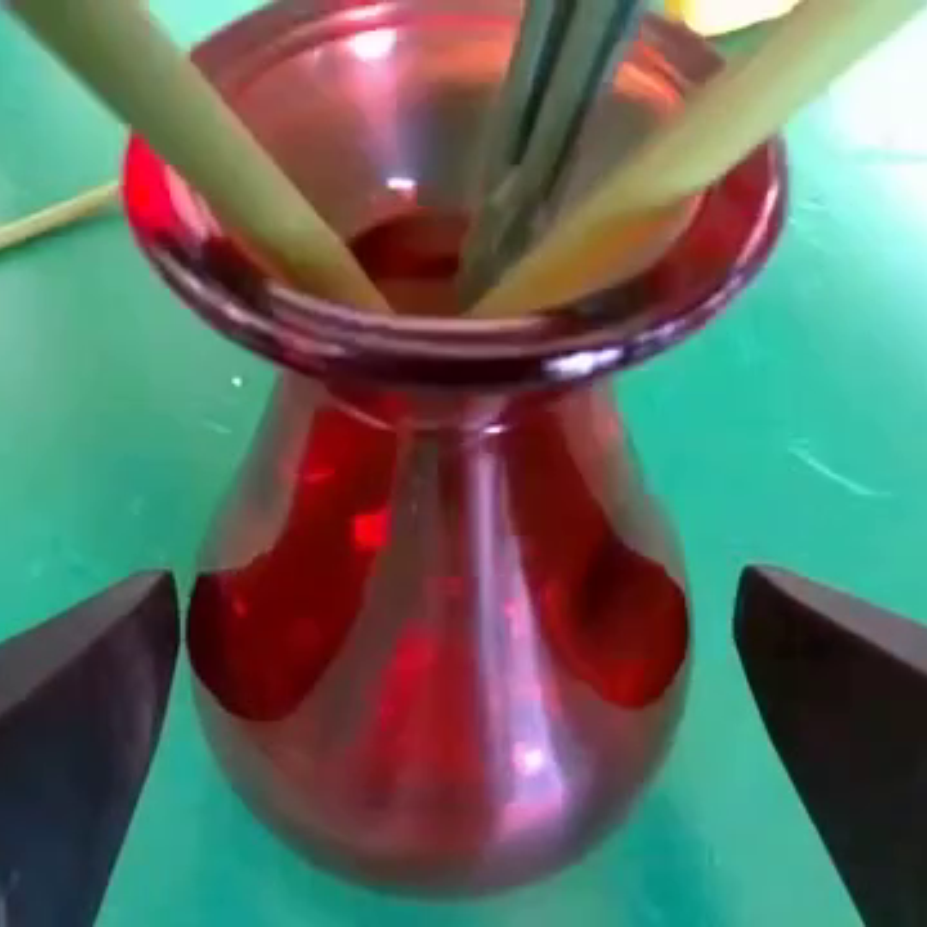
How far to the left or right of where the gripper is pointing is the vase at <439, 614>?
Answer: 0.6 centimeters to the left.
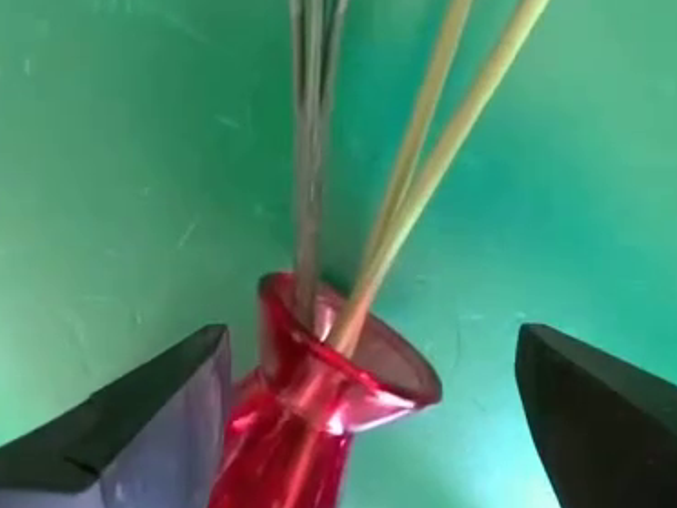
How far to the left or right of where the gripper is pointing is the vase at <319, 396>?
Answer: 1.2 centimeters to the left.
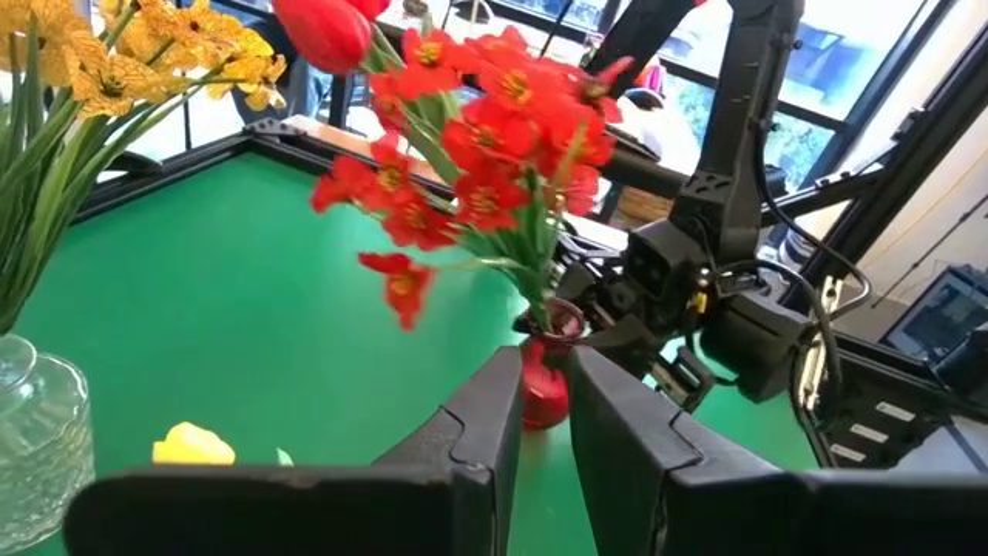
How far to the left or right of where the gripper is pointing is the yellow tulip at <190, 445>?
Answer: 18.9 centimeters to the left.
